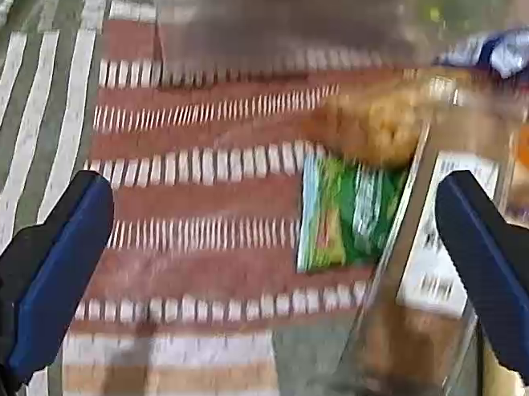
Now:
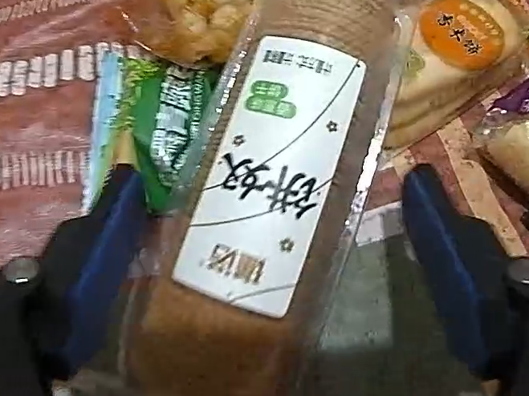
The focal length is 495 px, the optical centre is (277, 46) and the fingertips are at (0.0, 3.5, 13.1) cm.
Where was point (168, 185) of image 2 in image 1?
[358, 246]
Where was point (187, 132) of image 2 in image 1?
[373, 211]
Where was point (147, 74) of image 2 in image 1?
[341, 172]
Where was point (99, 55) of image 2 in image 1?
[299, 153]
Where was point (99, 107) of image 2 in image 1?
[306, 193]
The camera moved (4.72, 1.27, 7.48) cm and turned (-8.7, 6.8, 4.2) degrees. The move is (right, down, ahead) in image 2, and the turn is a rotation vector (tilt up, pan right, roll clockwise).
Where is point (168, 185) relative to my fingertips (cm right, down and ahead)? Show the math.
Same point in image 1: (358, 246)
Lens distortion: too large to triangulate
Depth by eye ≈ 13.3 cm
Right of the camera ≈ -3.1 cm
Down from the camera ≈ 3.9 cm
From the fingertips = (right, down, depth) - fingertips = (-3.1, 3.9, 13.3) - (0.0, 3.5, 13.1) = (-3.1, 0.4, 0.2) cm
Between the fingers? maybe
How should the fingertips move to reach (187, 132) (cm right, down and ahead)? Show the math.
Same point in image 1: (373, 211)
Lens distortion: too large to triangulate
Depth by eye ≈ 14.0 cm
Right of the camera = (x - centre x) * depth / focal length = (187 - 277) * 14.0 / 495 = -2.5 cm
Down from the camera = (y - centre y) * depth / focal length = (132 - 46) * 14.0 / 495 = 2.4 cm
From the fingertips = (right, down, depth) - fingertips = (-2.5, 2.4, 14.0) - (0.0, 3.5, 13.1) = (-2.5, -1.1, 0.9) cm
Between the fingers? maybe
